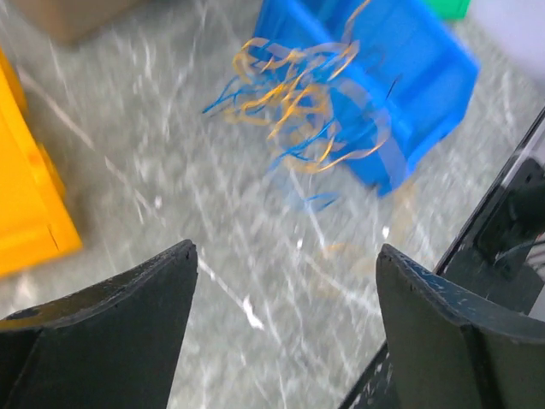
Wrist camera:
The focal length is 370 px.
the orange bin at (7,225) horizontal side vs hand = Left.
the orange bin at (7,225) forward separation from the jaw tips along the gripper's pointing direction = 9.0 centimetres.
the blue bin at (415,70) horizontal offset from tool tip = 13.9 centimetres right.
